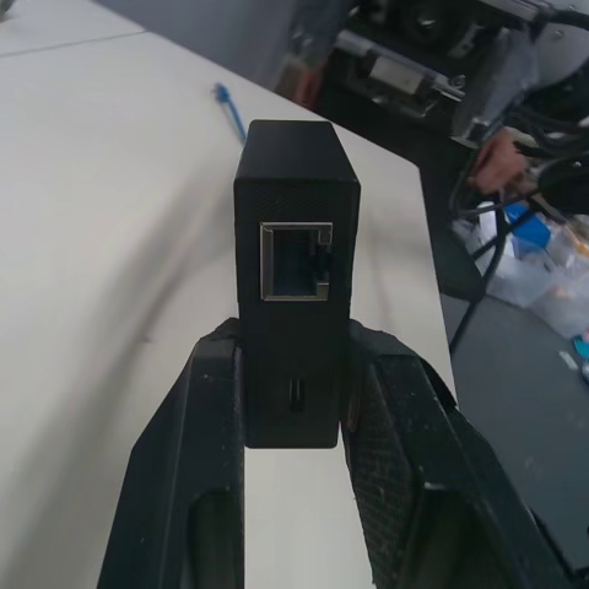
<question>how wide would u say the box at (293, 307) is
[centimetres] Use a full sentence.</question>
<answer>A gripper closing on the box at (293, 307) needs an opening of about 2.0 cm.</answer>
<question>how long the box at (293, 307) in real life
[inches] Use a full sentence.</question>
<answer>The real-world length of the box at (293, 307) comes to approximately 2.9 in.</answer>
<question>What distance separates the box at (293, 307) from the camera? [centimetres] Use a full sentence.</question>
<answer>From the lens, the box at (293, 307) is about 8.4 cm away.</answer>
